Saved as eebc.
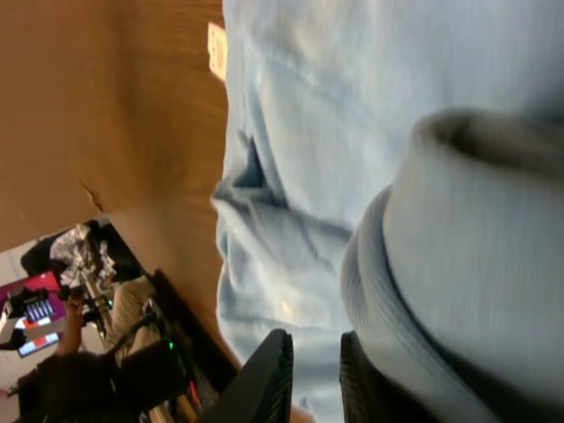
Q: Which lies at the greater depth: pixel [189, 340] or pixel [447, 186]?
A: Pixel [189, 340].
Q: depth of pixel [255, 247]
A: 154 millimetres.
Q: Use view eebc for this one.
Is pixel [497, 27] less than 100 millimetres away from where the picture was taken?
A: Yes.
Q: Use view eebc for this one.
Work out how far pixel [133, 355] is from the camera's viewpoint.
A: 421 millimetres.
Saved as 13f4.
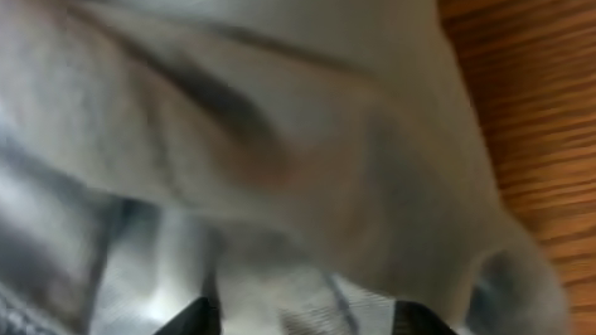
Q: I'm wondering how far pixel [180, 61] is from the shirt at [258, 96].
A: 16 millimetres.
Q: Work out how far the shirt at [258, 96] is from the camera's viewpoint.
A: 81 millimetres.
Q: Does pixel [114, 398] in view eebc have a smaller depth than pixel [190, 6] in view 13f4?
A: No.
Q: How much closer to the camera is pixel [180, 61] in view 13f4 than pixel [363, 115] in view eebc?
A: 31 millimetres.
